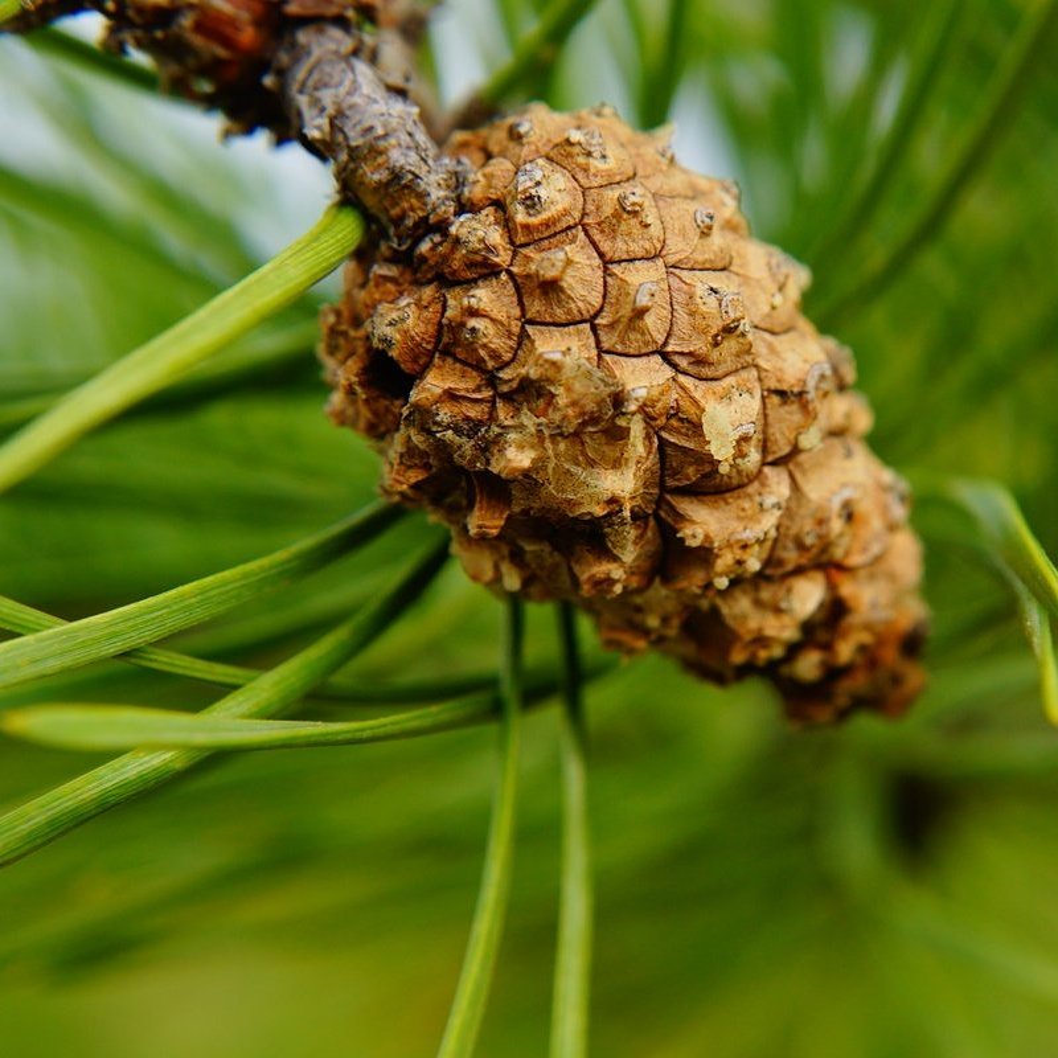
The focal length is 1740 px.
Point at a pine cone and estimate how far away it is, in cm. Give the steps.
Position in the image: (635, 413)
Opposite edges: (445, 228), (910, 693)
Size in the image = √((910 − 445)² + (693 − 228)²) = 658 px
Physical size ≈ 4.3 cm
Depth = focal length × physical size ÷ size in the image = 1740 × 4.3 ÷ 658 = 11.4 cm
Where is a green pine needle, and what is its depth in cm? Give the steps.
Position in the image: (93, 58)
Opposite edges: (29, 35), (158, 85)
Size in the image = √((158 − 29)² + (85 − 35)²) = 138 px
Physical size ≈ 1.1 cm
Depth = focal length × physical size ÷ size in the image = 1740 × 1.1 ÷ 138 = 13.9 cm
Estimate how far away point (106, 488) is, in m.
0.16
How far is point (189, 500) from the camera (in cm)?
16.6
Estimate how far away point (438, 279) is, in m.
0.11
